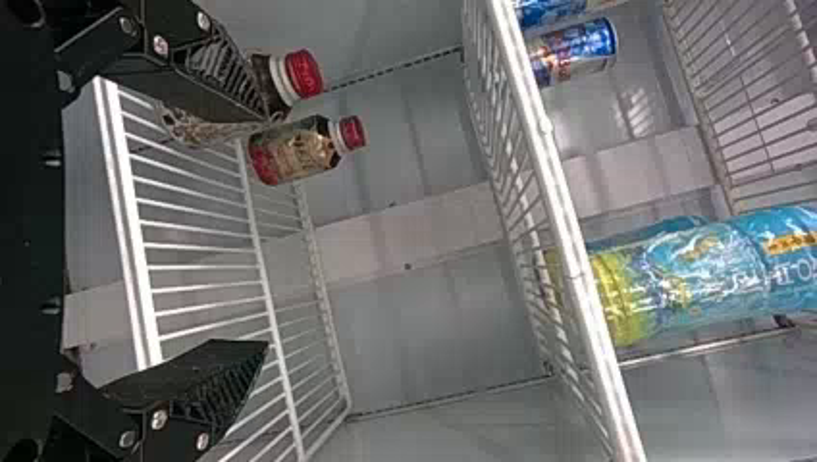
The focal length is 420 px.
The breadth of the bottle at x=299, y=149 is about 59 millimeters.
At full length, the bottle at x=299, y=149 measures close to 131 millimeters.
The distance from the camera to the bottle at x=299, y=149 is 463 millimeters.
